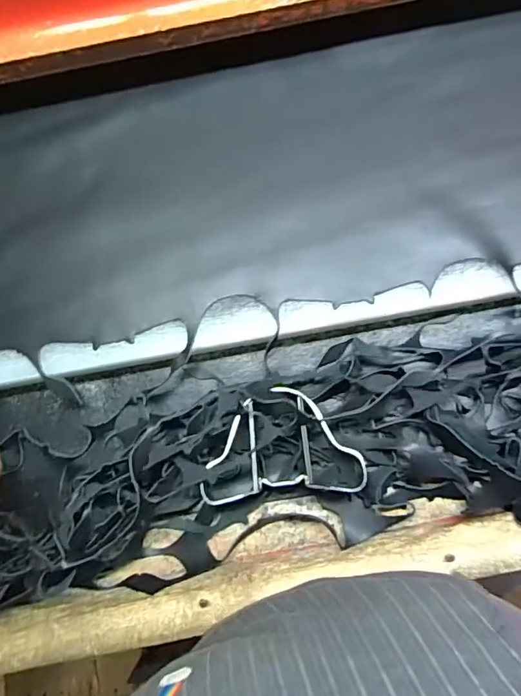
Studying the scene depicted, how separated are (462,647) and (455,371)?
11.57 inches

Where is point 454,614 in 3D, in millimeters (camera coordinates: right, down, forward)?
(97, 132, 246)

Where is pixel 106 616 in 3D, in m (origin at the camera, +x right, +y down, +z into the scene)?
(-0.123, 0.214, 0.396)

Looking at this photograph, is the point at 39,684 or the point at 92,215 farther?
the point at 39,684

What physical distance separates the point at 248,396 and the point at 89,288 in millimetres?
179

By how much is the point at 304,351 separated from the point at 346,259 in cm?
9.6

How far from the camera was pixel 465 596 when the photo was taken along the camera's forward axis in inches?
10.23

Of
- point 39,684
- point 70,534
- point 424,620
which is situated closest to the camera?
point 424,620

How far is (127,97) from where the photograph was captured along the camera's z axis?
0.49 m

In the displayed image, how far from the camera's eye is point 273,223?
473mm

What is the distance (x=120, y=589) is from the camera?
16.69 inches

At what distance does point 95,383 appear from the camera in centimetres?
48.3

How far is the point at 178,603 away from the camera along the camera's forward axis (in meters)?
0.40

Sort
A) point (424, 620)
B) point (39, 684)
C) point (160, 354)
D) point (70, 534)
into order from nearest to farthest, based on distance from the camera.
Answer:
point (424, 620) < point (70, 534) < point (160, 354) < point (39, 684)

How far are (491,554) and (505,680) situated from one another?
0.20 metres

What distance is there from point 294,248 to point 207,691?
1.148 ft

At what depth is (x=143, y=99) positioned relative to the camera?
0.49 meters

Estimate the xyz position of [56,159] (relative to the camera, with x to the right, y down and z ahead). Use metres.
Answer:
(-0.196, -0.181, 0.475)

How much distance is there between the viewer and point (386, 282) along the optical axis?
1.474 ft

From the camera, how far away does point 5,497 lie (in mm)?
450

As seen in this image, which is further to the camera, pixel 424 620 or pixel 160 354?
pixel 160 354

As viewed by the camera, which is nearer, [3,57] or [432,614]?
[432,614]

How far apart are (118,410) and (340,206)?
28.7 cm
